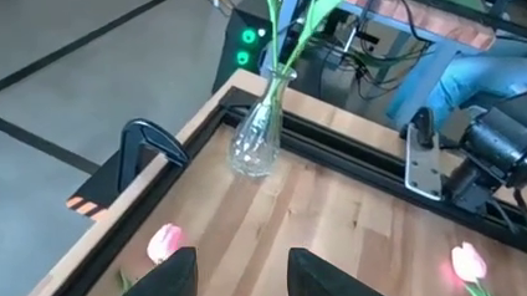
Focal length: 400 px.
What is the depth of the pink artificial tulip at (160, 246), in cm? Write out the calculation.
Actual span ~ 4.3 cm
Endpoints: (150, 257), (179, 228)
Apparent span = sqrt((179 - 150)**2 + (257 - 228)**2) = 41 px
Distance from the camera = focal length * actual span / apparent span = 400 * 4.3 / 41 = 42.0 cm
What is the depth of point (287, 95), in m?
0.725
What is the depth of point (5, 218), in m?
1.463
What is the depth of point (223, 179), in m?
0.533
